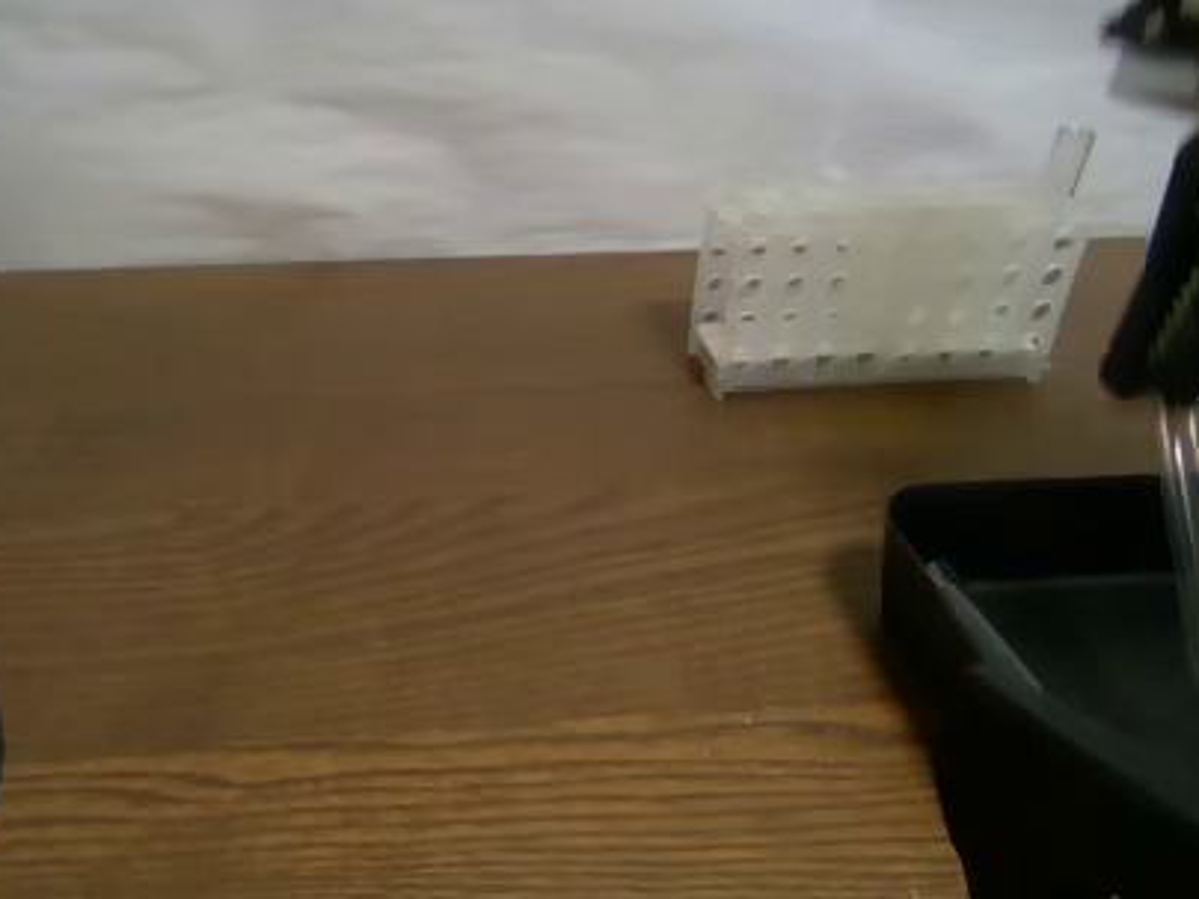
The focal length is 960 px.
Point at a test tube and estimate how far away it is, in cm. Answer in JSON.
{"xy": [1188, 473], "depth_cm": 30.2}
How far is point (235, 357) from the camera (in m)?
0.523
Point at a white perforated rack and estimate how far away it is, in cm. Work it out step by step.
Position in the image: (879, 292)
Edge pixels: (697, 273), (1082, 251)
Span in pixels = √((1082 - 697)² + (273 - 251)²) = 386 px
True span ≈ 18.4 cm
Depth = focal length × true span / span in pixels = 960 × 18.4 / 386 = 45.8 cm
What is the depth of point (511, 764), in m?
0.295
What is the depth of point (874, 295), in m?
0.466
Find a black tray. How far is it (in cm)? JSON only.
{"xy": [1129, 790], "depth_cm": 7.2}
